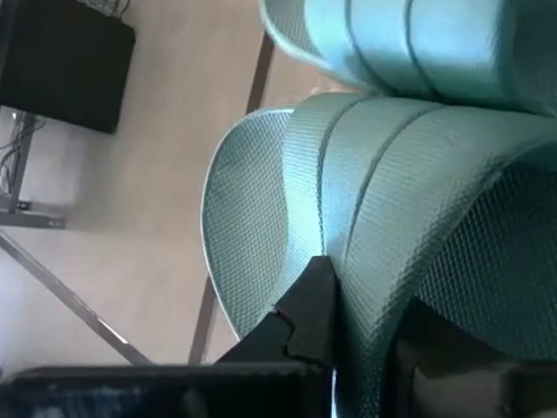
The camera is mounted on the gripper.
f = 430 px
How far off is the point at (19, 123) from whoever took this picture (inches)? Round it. around 107 inches
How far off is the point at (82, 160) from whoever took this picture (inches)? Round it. around 96 inches
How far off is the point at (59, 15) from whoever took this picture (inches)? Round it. around 78 inches
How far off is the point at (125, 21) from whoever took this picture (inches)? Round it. around 89 inches
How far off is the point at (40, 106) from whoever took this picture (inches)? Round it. around 80 inches
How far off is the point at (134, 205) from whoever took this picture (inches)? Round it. around 80 inches
